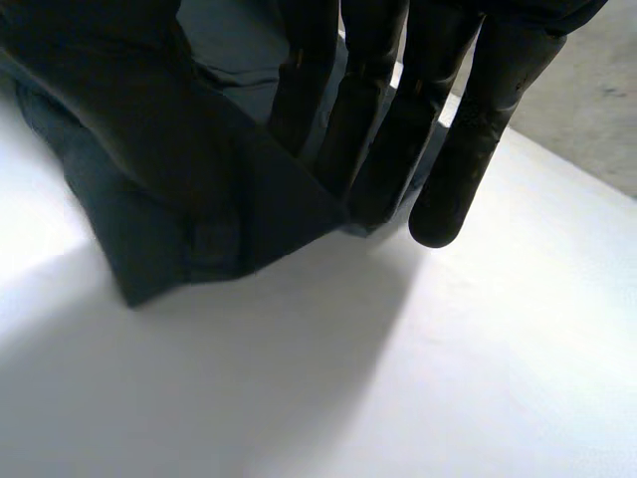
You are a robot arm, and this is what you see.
Let me know the depth of the spot at (585, 62). [inches] Return JSON. -> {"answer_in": 22.2}
How far is the spot at (614, 31) away from the spot at (557, 145) (inches)? Return JSON. -> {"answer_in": 6.4}
How far into the scene is the spot at (591, 81), counting from the camera (inches)? Return JSON. -> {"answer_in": 22.4}
What's the z-distance of the spot at (596, 112) from the camera (inches)? Return JSON. -> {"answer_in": 22.9}
What distance is the spot at (546, 154) from the camera at (inches)? Return JSON. -> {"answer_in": 23.9}
Checking: how far is the spot at (627, 123) from my camera right now (inches)? Return JSON. -> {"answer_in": 22.5}
